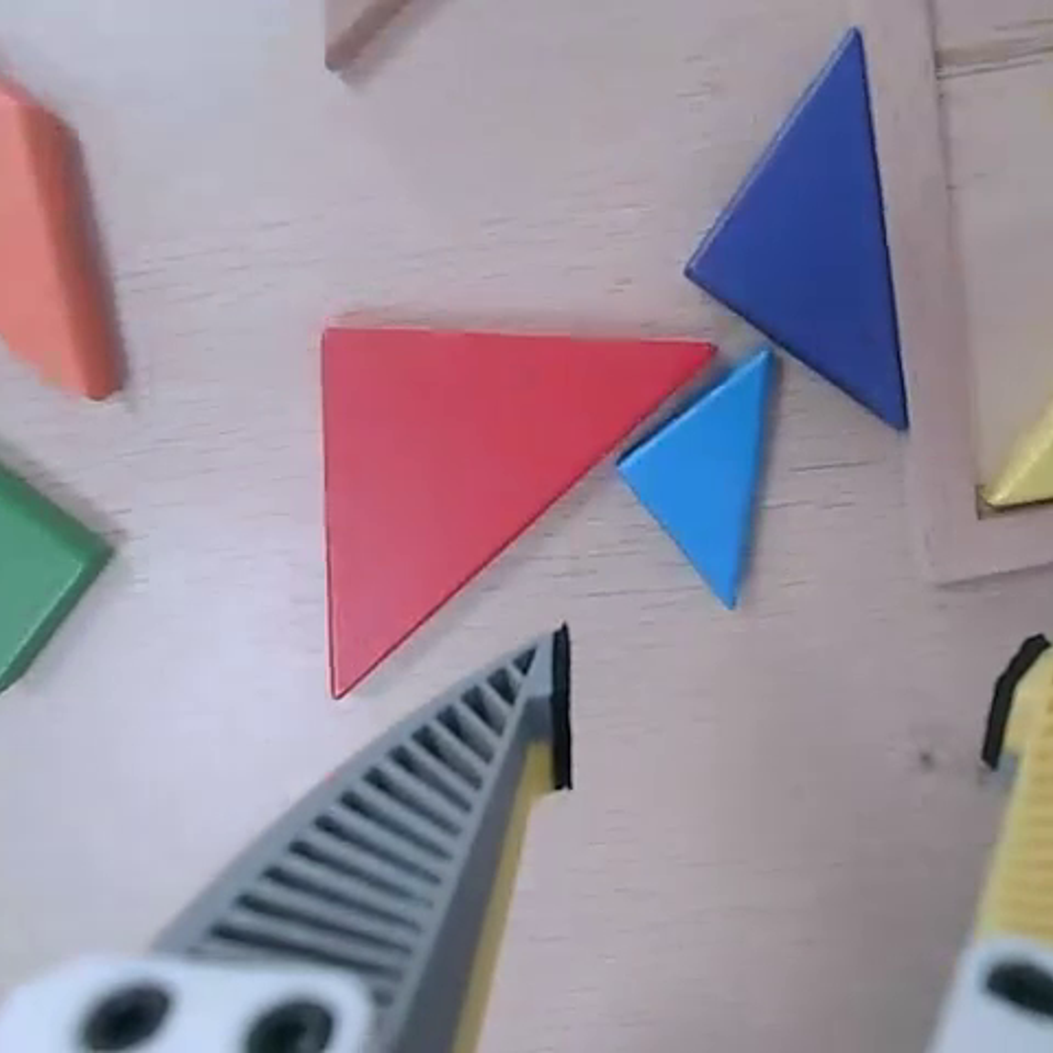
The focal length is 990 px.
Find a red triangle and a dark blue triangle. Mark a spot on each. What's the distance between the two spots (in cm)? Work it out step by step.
Red triangle: pixel (457, 433), depth ≈ 17.8 cm
Dark blue triangle: pixel (795, 253), depth ≈ 17.4 cm
Gap in the image plane ≈ 6.7 cm
Depth gap = 17.8 − 17.4 = 0.4 cm
Distance = √(gap in the image plane² + depth gap²) = √(6.7² + 0.4²) = 6.7 cm
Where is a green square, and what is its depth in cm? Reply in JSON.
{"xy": [18, 560], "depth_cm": 18.1}
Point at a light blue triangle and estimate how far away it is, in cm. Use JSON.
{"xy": [692, 472], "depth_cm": 18.0}
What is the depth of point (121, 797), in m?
0.197
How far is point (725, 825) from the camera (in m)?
0.201
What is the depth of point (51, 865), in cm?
20.0
